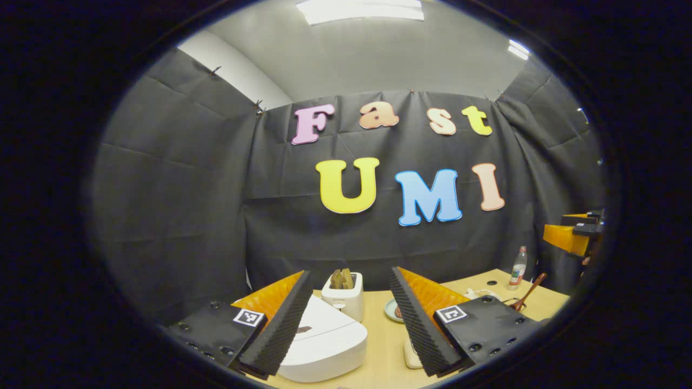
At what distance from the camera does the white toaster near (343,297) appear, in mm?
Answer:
462
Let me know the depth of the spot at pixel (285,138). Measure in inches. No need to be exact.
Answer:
43
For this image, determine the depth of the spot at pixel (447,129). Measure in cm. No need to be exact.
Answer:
85
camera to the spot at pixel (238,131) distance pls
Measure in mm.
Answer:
987
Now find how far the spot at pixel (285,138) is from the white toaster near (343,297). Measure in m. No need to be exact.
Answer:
1.13
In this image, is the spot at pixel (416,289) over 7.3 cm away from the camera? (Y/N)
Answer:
Y
